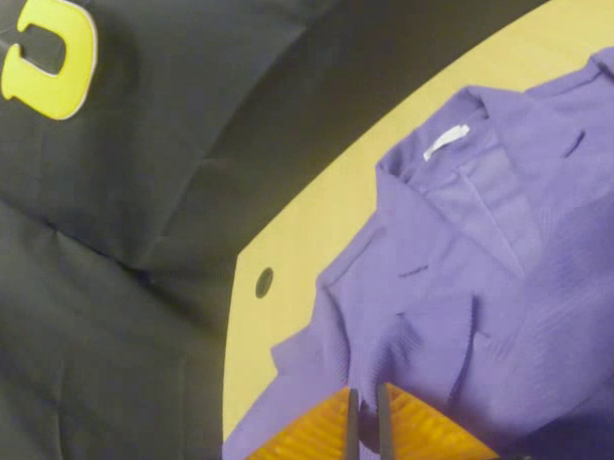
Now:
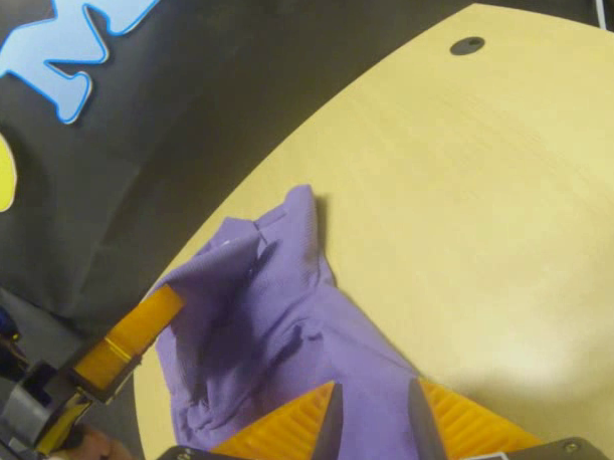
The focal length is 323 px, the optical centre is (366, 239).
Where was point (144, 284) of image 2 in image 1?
[254, 223]
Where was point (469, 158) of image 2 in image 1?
out of view
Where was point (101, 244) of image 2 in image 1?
[207, 157]
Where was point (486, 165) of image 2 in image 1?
out of view
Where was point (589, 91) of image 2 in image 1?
out of view
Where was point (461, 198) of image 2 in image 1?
out of view
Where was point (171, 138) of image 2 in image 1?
out of view
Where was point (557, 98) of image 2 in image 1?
out of view
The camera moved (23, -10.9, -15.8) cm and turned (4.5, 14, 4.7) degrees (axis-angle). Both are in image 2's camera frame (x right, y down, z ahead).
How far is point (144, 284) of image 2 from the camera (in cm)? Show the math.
Same point in image 1: (254, 223)
Lens distortion: too large to triangulate
Depth by eye ≈ 70.7 cm
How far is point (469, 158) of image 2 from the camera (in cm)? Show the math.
Same point in image 1: out of view, so can't triangulate
Depth by eye ≈ 27.7 cm
